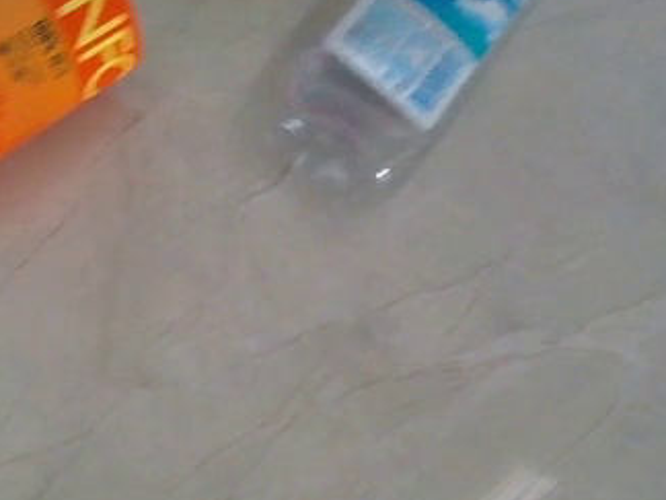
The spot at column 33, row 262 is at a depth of 25.3 cm.
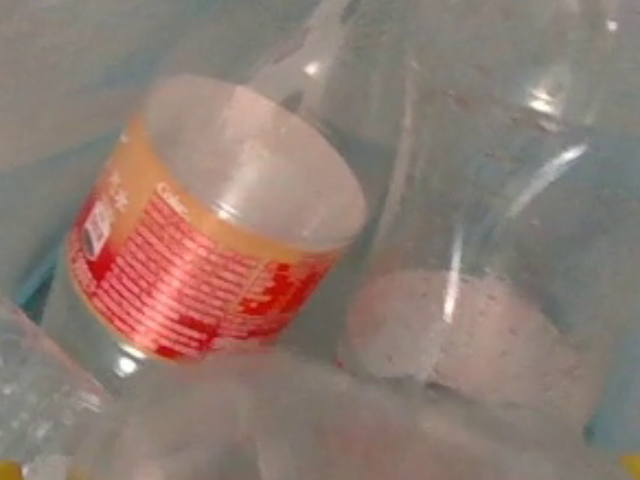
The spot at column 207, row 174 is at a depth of 19.1 cm.
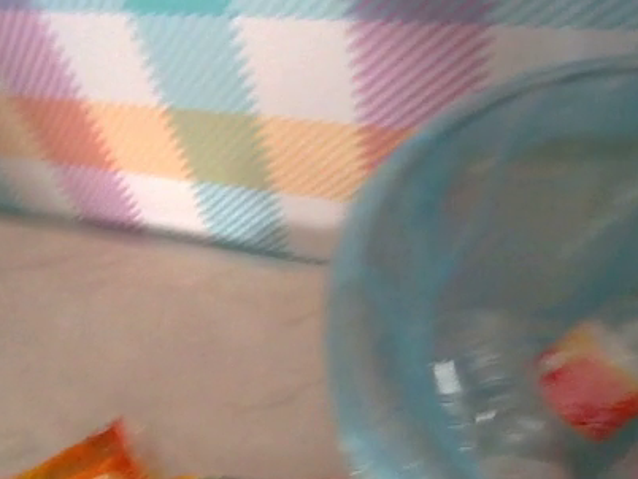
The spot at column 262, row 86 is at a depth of 49.3 cm.
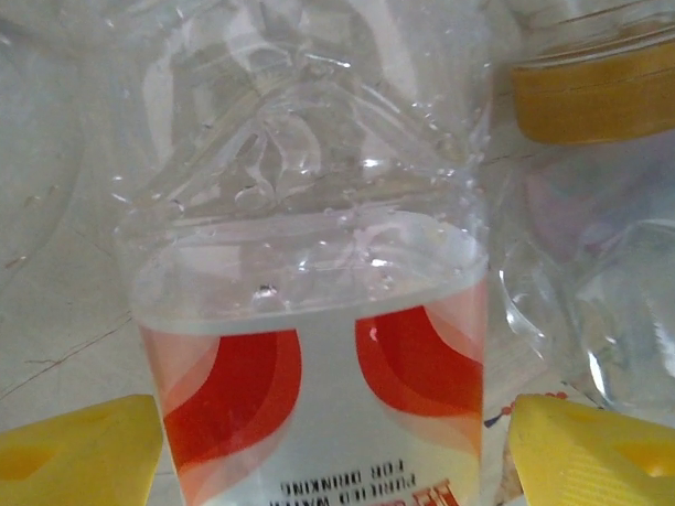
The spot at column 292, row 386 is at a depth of 5.8 cm.
